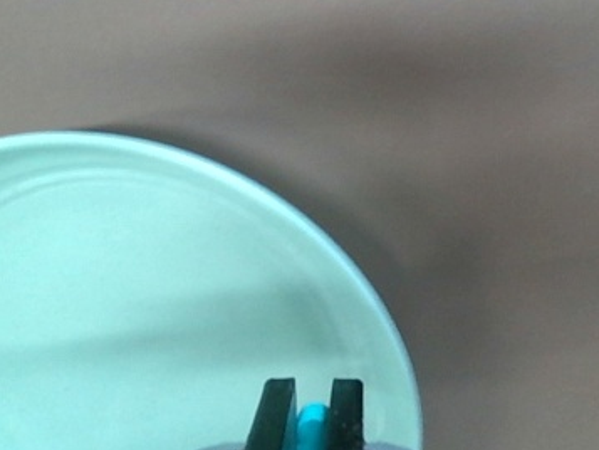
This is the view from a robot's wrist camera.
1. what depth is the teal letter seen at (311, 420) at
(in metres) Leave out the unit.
0.158
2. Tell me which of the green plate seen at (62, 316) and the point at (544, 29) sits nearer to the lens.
point at (544, 29)
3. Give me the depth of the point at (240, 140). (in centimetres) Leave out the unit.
20.4
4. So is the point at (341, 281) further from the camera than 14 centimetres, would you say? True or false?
true
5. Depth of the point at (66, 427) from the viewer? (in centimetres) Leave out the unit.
24.9
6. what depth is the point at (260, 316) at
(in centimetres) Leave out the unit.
22.1
